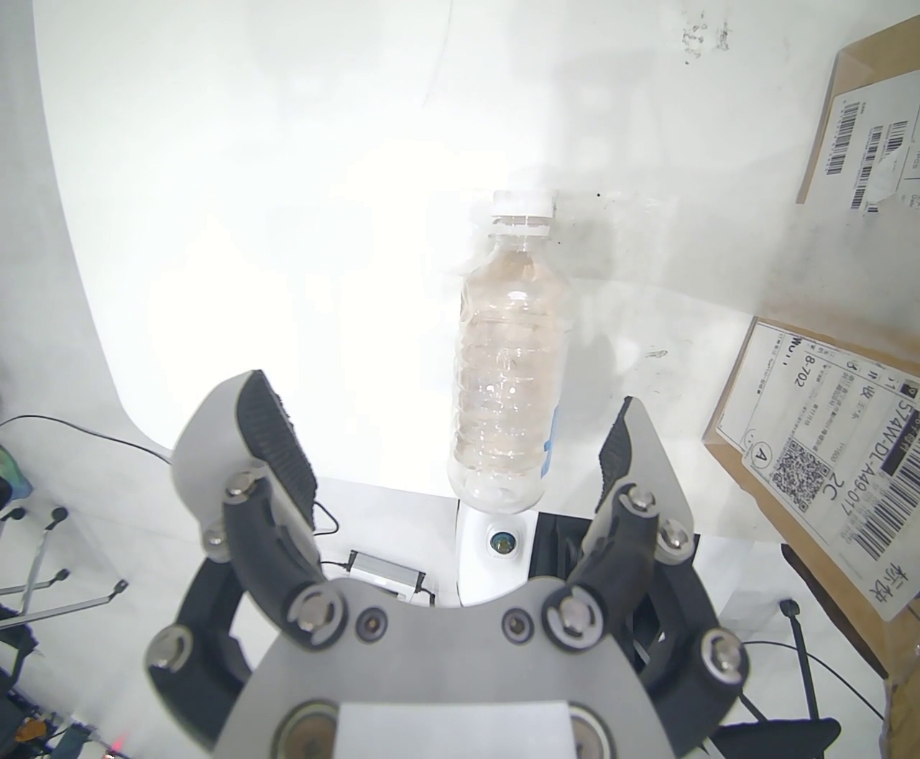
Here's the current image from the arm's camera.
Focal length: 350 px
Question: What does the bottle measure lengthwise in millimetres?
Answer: 174 millimetres, roughly.

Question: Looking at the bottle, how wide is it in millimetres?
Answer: About 58 millimetres.

